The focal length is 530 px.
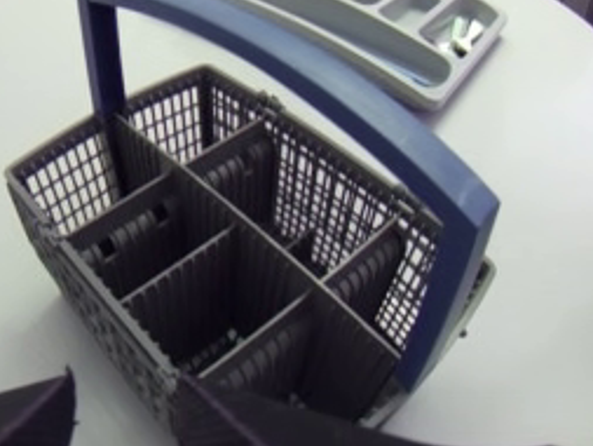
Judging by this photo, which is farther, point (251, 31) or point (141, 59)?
point (141, 59)

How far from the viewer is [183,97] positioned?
1.106 ft

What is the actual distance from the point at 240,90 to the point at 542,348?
28.0cm

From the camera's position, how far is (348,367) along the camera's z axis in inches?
9.57

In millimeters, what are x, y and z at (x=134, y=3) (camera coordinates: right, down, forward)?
(-61, -91, 198)

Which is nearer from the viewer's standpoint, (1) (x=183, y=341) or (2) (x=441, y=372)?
(1) (x=183, y=341)

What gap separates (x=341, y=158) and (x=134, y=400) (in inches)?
7.36

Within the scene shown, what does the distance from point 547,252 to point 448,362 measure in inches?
5.90

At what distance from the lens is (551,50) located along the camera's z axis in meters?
0.658

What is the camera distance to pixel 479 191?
0.478ft

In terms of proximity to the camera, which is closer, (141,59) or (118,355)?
(118,355)

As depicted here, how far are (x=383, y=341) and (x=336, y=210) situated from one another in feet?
0.347

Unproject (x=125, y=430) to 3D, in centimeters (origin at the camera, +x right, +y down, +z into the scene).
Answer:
(-9.6, 12.4, 28.7)

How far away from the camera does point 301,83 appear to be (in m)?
0.161

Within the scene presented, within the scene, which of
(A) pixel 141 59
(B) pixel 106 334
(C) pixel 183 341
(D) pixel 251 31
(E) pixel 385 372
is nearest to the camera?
(D) pixel 251 31

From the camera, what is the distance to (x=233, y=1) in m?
0.545

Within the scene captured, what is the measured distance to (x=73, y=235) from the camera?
24.4 cm

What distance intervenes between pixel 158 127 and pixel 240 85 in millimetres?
61

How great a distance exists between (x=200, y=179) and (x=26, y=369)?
0.567 feet

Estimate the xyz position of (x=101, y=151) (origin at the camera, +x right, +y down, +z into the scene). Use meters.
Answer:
(-0.117, -0.045, 0.306)

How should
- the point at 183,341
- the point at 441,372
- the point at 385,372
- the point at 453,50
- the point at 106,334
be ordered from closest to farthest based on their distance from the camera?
1. the point at 385,372
2. the point at 106,334
3. the point at 183,341
4. the point at 441,372
5. the point at 453,50

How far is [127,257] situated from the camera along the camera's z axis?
0.277m

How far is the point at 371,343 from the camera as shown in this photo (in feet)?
0.724
